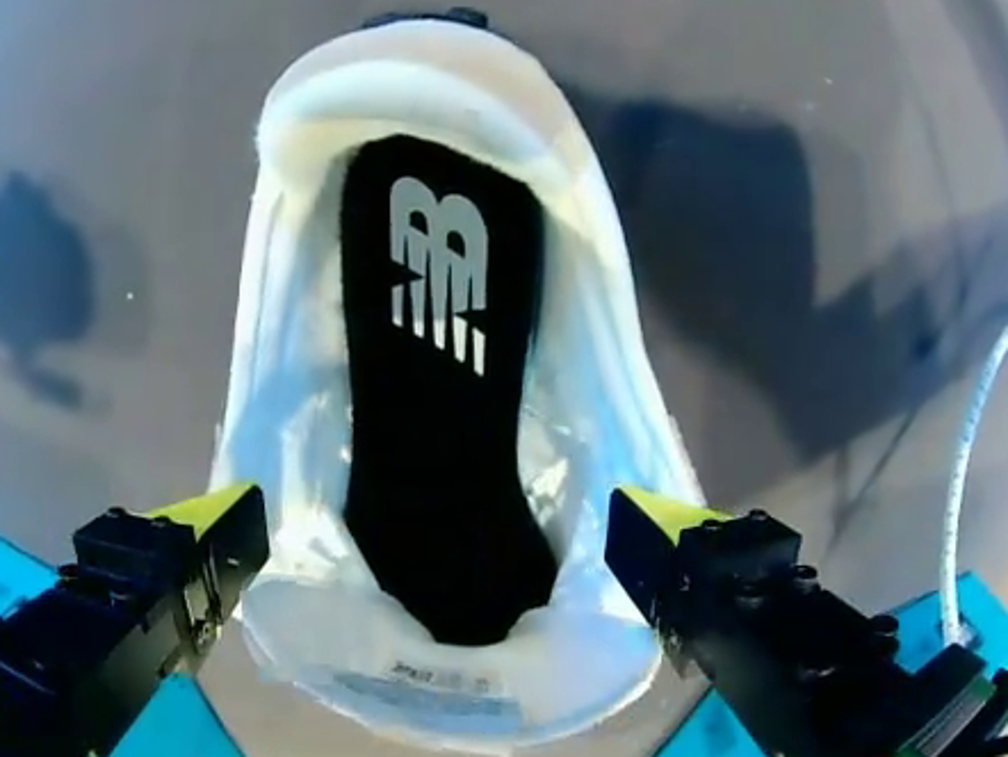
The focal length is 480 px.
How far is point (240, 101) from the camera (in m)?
0.175
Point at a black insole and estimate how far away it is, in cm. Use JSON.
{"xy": [439, 413], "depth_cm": 15.1}
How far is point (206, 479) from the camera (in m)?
0.219
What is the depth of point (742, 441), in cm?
18.8
